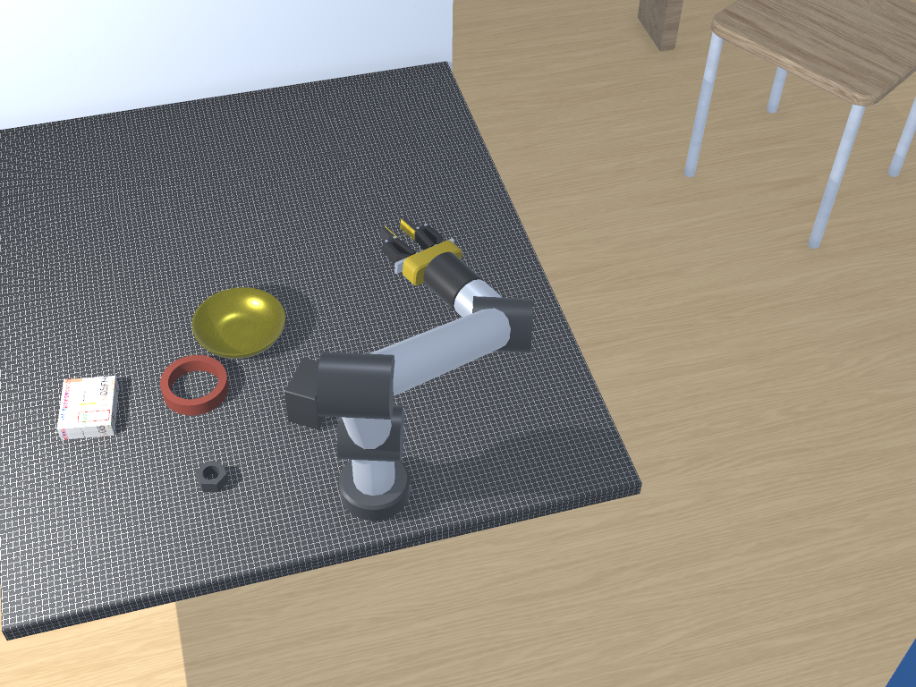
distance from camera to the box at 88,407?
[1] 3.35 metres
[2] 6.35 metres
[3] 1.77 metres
3
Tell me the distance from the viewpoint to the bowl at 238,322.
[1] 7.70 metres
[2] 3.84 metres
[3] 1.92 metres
3
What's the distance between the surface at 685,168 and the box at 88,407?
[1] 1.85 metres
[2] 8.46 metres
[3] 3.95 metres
1
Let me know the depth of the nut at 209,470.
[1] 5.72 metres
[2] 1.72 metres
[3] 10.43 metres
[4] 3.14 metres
2
